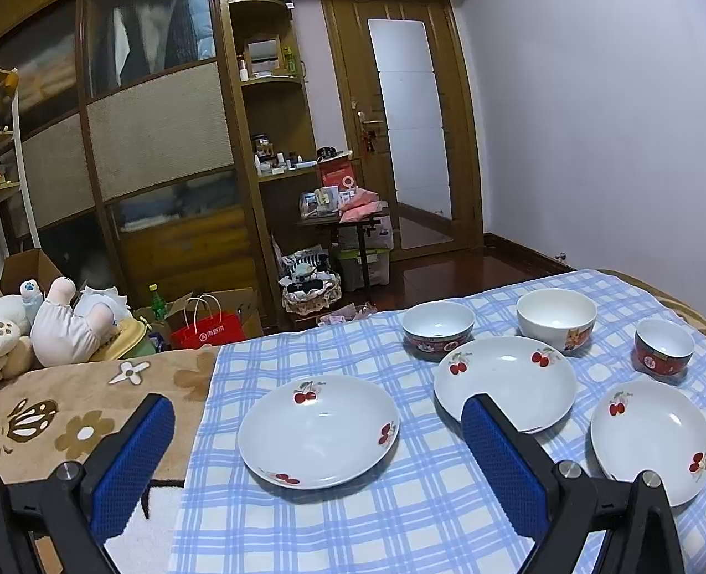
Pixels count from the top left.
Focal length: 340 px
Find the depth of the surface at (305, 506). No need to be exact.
roughly 28 cm
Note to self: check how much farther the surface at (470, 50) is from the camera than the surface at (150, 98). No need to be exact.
roughly 75 cm
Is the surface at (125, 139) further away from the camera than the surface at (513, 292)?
yes
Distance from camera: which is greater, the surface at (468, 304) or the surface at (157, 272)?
the surface at (157, 272)
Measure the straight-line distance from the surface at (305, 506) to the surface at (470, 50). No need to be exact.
roughly 259 cm
